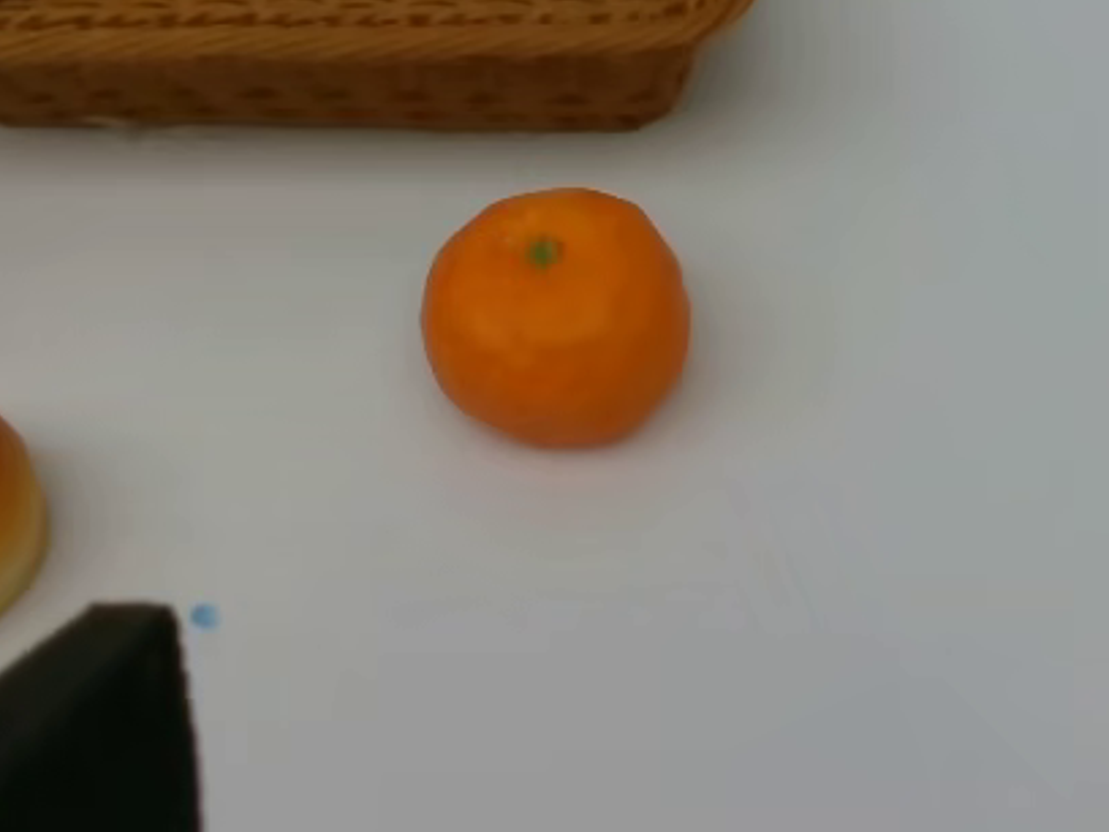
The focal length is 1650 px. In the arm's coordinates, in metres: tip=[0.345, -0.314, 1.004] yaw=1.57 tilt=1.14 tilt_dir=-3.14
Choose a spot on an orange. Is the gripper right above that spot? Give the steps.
Orange: at (555, 319)
Spot straight below the gripper: below the image
Gap right in the image ≈ -0.040 m
Gap up in the image ≈ 0.220 m
Image right, in the arm's axes = (cos(yaw), sin(yaw)) = (cos(1.57), sin(1.57)) = (0.001, 1.000)
Image up, in the arm's axes = (-sin(yaw), cos(yaw)) = (-1.000, 0.001)
Move = gap right · image right + gap up · image up = -0.040 · (0.001, 1.000) + 0.220 · (-1.000, 0.001) = (-0.220, -0.040) m
Goal = tip + move = (0.345, -0.314) + (-0.220, -0.040) = (0.125, -0.354) m
Length of the move = √((-0.220)² + (-0.040)²) = 0.224 m
Lined up (within 0.02 m)? 0.224 ≥ 0.02, so no
